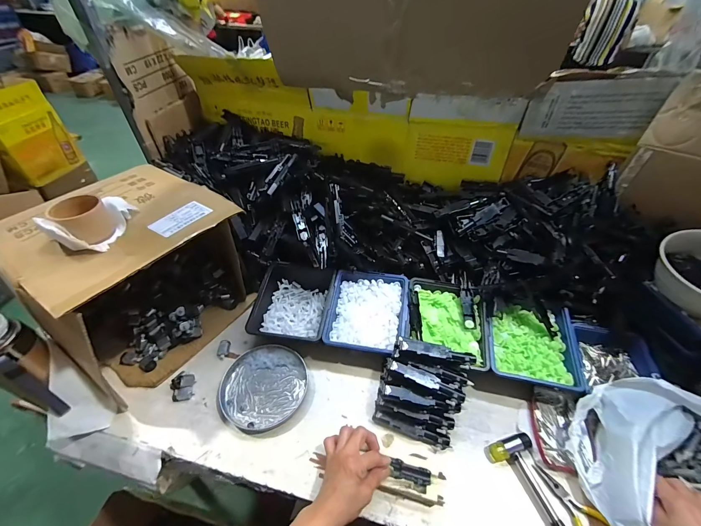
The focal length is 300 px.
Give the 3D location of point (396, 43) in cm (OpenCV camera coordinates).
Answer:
(8.3, -39.6, 54.2)

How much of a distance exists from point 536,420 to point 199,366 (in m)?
0.59

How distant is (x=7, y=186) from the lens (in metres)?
1.43

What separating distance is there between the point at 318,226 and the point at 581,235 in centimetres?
50.5

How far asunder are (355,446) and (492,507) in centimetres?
21.1

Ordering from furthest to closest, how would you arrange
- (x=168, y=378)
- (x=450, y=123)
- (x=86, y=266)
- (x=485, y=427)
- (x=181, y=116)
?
(x=181, y=116)
(x=450, y=123)
(x=168, y=378)
(x=485, y=427)
(x=86, y=266)

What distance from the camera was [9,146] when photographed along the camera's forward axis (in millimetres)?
1411

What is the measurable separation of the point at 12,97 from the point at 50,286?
1771 mm

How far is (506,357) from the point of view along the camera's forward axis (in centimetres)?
53.1

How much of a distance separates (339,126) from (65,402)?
0.70 meters

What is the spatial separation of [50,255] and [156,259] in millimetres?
148

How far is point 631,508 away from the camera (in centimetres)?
36.7

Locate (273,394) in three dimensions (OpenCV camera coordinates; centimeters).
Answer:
(-13.4, 22.9, 52.4)

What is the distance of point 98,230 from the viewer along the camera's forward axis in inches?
17.53

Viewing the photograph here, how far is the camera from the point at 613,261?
0.53 metres

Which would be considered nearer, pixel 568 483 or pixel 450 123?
pixel 568 483

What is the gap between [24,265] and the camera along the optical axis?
1.355 feet

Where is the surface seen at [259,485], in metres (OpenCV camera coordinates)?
(-0.131, 0.320, 0.432)

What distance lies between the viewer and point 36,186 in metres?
1.52

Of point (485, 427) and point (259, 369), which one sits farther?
point (259, 369)

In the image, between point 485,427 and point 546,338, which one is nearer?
point 485,427

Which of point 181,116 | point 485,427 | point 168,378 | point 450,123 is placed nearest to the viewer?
point 485,427

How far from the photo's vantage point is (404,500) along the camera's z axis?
0.42m
